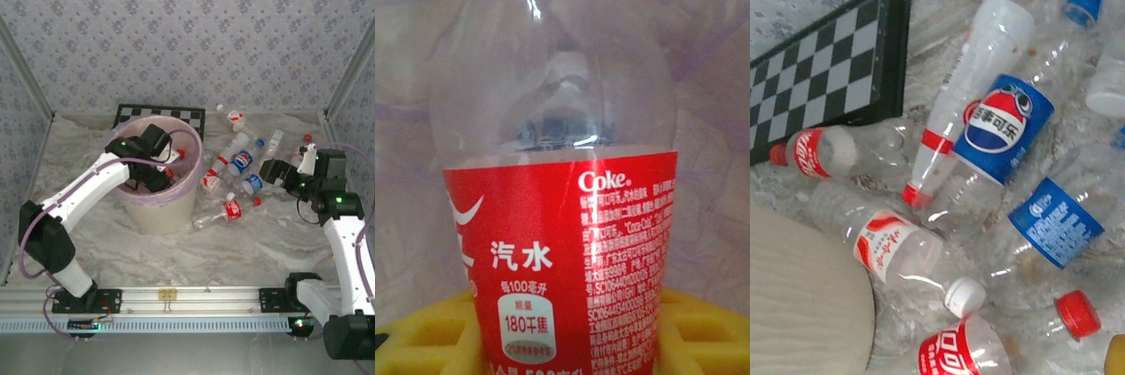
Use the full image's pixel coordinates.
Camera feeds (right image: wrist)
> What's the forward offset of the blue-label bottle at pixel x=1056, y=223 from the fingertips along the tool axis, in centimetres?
16.0 cm
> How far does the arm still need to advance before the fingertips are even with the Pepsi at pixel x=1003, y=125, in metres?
0.236 m
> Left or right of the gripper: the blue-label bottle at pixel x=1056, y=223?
Right
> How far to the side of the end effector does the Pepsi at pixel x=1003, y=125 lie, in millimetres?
Right: 69 mm
